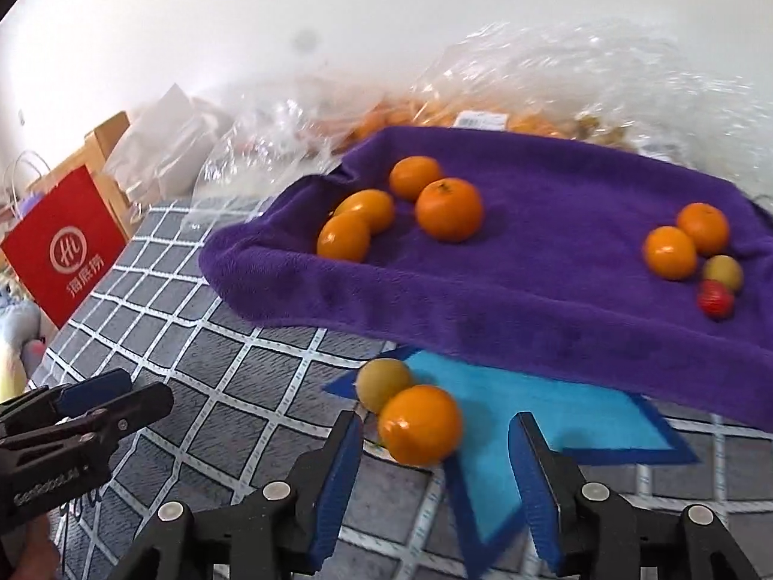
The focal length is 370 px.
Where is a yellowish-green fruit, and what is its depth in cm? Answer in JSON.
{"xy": [385, 384], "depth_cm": 15.1}
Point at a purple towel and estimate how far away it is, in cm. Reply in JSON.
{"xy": [549, 303], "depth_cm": 14.7}
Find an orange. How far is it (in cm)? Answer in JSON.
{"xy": [421, 424], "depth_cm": 13.2}
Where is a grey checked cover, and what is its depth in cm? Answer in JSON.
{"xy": [201, 351], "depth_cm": 18.9}
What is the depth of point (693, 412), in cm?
14.3
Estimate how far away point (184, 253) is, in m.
0.267
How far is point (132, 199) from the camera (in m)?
0.359
